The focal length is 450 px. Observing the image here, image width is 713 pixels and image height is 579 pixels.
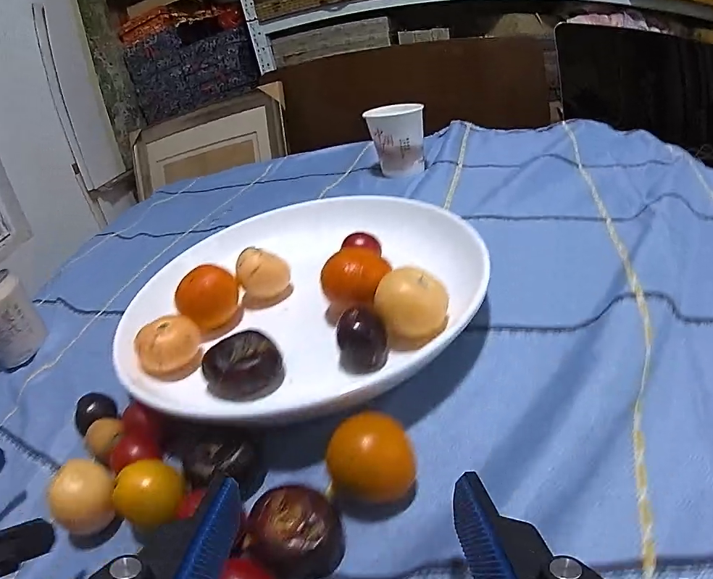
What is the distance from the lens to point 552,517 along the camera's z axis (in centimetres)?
15.1

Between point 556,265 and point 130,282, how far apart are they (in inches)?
16.43

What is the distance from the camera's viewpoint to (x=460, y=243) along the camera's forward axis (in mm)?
305

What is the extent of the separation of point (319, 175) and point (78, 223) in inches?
48.74

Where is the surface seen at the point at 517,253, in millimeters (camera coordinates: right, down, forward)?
(126, -31, 336)

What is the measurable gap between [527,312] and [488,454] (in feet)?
0.37

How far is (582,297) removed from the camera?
0.896 ft

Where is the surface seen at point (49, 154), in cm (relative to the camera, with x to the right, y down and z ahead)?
(-105.7, -52.8, 125.5)

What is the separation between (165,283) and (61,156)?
1404 mm

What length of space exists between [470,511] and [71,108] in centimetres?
178.0

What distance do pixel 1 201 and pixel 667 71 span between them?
2078 millimetres

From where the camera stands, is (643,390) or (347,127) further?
(347,127)

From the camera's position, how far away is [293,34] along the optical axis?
131.8 cm

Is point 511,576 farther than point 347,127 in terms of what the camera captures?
No

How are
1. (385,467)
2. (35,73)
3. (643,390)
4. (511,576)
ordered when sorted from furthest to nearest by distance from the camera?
(35,73) > (643,390) > (385,467) > (511,576)

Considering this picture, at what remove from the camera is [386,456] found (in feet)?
0.55

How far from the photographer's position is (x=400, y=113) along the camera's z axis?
1.622 ft

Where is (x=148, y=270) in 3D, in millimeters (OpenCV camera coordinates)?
(-230, -28, 459)

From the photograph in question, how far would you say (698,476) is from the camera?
0.478 feet

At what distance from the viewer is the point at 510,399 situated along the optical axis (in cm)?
21.4

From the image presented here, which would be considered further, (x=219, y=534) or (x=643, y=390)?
(x=643, y=390)

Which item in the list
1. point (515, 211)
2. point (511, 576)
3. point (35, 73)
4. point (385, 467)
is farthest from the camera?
point (35, 73)

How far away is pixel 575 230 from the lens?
0.35m
